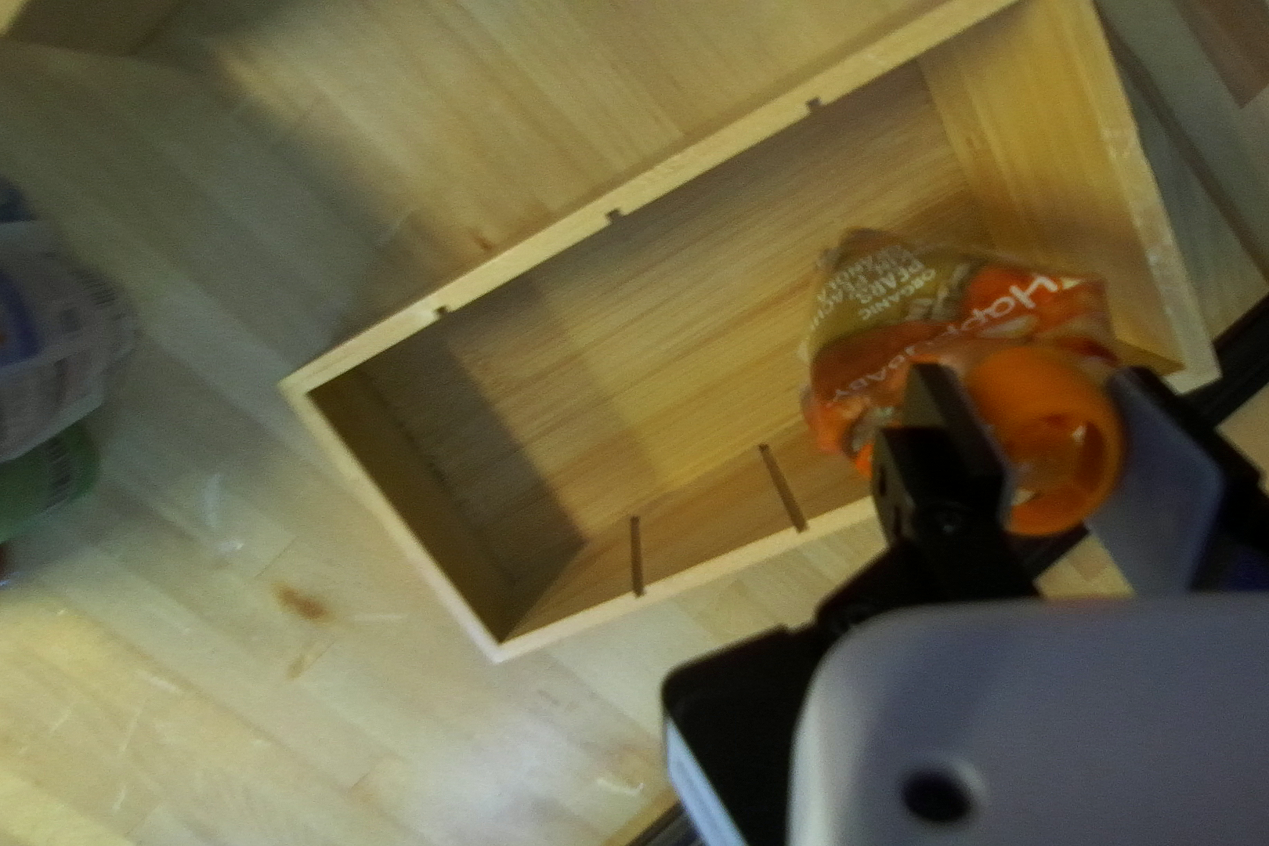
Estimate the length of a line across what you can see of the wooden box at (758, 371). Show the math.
Real size ~ 12.6 cm
Edge pixels: (670, 152), (823, 533)
Size in the image = sqrt((823 - 670)**2 + (533 - 152)**2) = 411 px
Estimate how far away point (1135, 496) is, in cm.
14.3
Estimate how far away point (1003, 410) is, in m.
0.15
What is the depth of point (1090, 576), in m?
0.39
